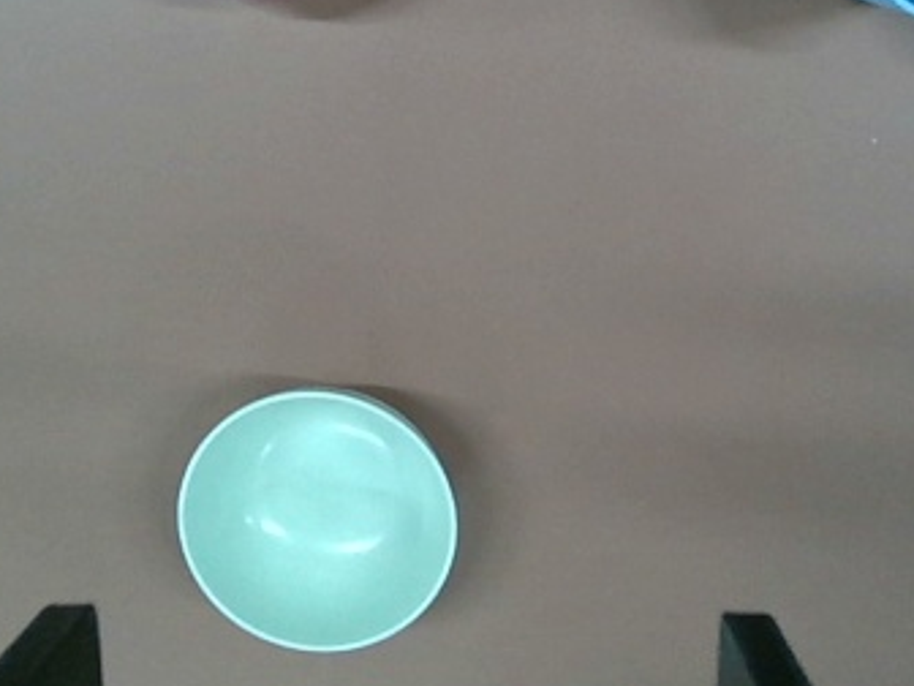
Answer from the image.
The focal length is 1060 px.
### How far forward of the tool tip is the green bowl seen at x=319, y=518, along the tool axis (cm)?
38.3 centimeters.

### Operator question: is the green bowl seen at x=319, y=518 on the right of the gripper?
No.

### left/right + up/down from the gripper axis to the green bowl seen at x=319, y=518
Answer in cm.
7.5 centimeters left; 12.7 centimeters down.

